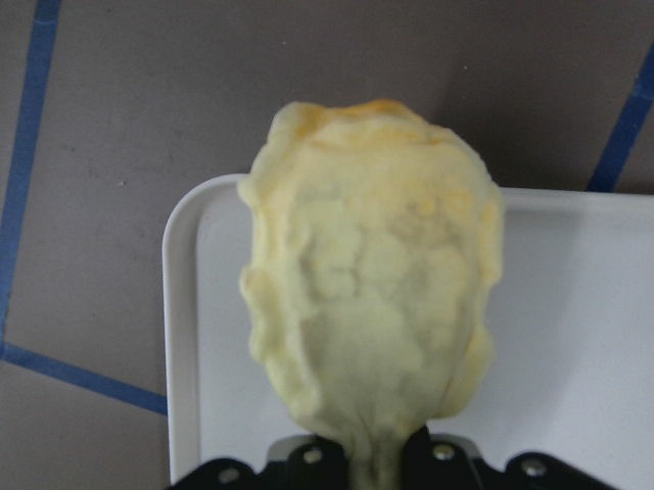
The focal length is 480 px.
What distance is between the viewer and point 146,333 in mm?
221

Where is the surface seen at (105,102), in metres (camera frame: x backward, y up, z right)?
(-0.200, 0.060, -0.094)

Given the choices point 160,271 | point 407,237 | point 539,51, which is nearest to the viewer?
point 407,237

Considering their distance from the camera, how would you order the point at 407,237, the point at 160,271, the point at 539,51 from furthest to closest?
the point at 160,271, the point at 539,51, the point at 407,237

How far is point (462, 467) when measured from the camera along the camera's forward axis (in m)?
0.11

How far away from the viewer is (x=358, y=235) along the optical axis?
0.12 meters

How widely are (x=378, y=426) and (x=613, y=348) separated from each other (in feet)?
0.45

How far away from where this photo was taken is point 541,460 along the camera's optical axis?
0.10 m

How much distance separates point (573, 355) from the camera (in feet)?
0.67

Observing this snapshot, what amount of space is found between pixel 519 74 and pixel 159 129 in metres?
0.15

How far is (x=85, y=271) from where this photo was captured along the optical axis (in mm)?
217

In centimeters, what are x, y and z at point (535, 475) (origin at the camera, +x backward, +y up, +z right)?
(-10.2, -5.0, 4.4)

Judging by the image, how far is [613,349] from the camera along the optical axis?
0.20 metres

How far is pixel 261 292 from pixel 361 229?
3.1 cm

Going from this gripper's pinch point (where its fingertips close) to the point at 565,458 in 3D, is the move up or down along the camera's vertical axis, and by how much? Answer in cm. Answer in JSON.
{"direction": "down", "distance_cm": 4.0}

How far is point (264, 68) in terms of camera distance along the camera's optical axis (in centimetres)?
19.2

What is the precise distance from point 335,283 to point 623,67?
15.0 cm

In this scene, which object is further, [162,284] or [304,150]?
[162,284]

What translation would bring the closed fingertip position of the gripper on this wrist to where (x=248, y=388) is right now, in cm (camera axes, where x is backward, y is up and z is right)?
(-6.0, -0.9, -4.9)

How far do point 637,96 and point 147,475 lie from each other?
278 mm

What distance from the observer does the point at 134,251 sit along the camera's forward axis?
0.21 m

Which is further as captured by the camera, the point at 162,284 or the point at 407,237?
the point at 162,284

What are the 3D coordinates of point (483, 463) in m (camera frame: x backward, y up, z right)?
(-0.115, -0.053, 0.038)

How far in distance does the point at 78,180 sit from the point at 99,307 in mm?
59

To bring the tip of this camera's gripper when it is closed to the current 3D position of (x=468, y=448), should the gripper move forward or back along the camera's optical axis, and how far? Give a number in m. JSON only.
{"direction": "back", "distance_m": 0.043}

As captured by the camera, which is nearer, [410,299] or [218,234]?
[410,299]

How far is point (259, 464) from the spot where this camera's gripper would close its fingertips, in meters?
0.10
